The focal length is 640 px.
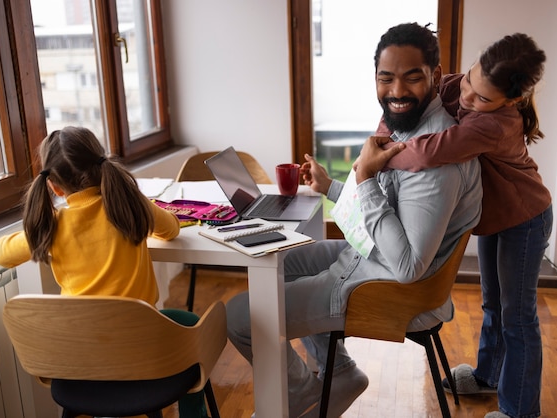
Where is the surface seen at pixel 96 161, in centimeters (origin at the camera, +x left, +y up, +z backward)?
(46, 12, -163)

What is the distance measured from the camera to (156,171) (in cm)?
329

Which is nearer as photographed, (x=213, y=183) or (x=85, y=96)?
(x=213, y=183)

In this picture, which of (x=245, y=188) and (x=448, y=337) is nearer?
(x=245, y=188)

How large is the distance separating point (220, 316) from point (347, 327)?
0.39m

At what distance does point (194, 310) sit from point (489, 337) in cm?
144

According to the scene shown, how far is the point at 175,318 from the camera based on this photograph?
184 cm

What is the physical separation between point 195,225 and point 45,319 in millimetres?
645

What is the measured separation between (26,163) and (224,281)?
1.32 m

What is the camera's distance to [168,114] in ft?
12.2

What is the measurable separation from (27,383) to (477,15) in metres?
2.60

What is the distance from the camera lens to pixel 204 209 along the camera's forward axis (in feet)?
6.77

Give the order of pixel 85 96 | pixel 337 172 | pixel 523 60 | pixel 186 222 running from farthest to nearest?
pixel 337 172, pixel 85 96, pixel 186 222, pixel 523 60

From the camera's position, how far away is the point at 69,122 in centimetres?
290

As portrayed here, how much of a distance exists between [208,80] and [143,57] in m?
0.38

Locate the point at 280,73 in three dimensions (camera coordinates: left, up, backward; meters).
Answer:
(-0.01, 0.74, -3.47)

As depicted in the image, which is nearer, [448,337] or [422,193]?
[422,193]

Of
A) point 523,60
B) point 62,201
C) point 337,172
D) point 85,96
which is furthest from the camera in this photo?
point 337,172

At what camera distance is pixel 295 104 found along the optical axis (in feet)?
11.6

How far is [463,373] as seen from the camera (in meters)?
2.35

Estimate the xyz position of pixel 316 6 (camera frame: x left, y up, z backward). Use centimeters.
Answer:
(-20, 107, -338)

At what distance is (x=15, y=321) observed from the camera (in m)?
1.44

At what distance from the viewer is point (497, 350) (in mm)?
2275
